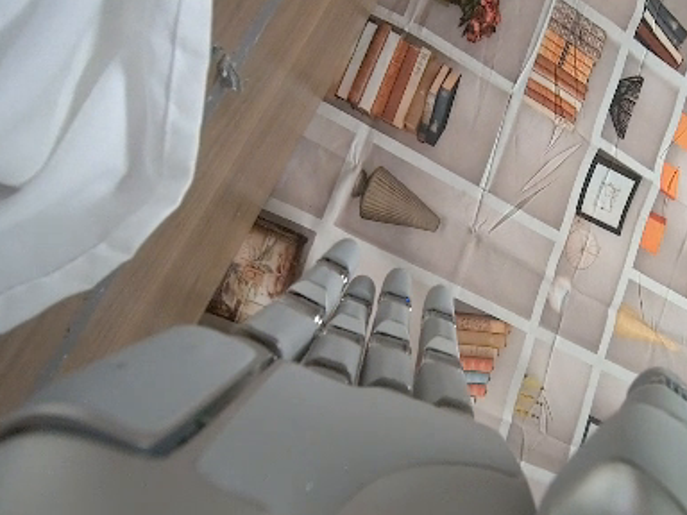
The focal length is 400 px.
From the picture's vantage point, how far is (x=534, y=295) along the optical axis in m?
0.59

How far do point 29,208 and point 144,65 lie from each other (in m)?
0.06

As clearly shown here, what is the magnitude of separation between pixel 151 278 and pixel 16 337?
11.9 centimetres

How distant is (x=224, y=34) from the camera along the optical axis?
301mm

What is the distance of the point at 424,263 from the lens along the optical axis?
59.1 centimetres

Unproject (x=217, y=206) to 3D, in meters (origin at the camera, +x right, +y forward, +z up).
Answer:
(-0.113, 0.428, 0.043)

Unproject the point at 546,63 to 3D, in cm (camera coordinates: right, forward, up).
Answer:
(33.7, 62.5, 30.0)

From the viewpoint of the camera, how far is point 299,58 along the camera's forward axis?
0.45 meters

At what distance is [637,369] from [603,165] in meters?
0.34

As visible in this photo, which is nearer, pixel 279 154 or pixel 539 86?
pixel 279 154

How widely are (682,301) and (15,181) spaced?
84.0 cm

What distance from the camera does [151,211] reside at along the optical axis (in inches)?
7.68

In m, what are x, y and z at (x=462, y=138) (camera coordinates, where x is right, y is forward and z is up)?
(0.188, 0.611, 0.172)

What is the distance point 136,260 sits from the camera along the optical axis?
0.34 meters

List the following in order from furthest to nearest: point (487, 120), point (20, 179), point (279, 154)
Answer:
point (487, 120) > point (279, 154) > point (20, 179)

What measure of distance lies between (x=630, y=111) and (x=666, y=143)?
90mm

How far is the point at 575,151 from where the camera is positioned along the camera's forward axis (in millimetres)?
613

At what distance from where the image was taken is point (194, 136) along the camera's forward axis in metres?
0.19

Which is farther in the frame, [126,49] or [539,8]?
[539,8]

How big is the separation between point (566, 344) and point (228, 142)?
0.55m

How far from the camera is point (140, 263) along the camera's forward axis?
34.2cm

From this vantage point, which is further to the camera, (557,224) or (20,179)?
(557,224)

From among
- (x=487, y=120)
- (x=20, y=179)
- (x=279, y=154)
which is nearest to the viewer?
(x=20, y=179)
